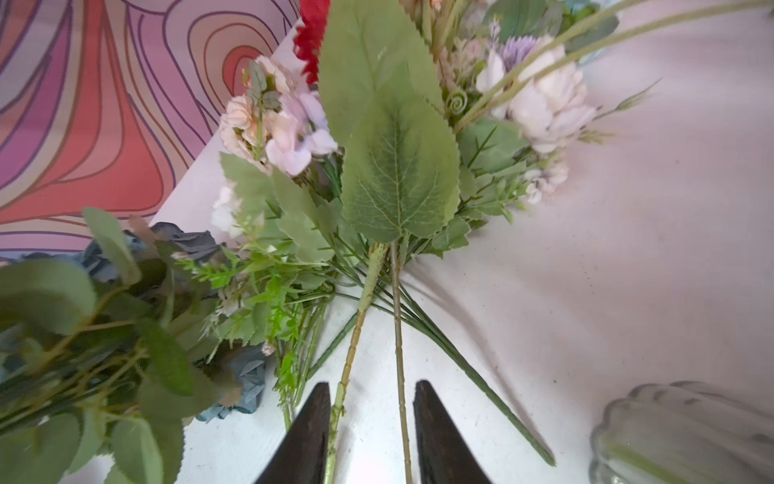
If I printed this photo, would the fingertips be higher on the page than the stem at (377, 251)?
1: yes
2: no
2

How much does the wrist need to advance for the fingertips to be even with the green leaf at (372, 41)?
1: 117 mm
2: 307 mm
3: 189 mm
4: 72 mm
1

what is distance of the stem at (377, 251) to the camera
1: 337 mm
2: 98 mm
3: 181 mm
3

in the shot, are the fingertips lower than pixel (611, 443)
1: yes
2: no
2

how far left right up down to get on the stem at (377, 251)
Right: 6 mm / up: 0 mm

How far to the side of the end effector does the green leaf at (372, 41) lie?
Right: 3 mm

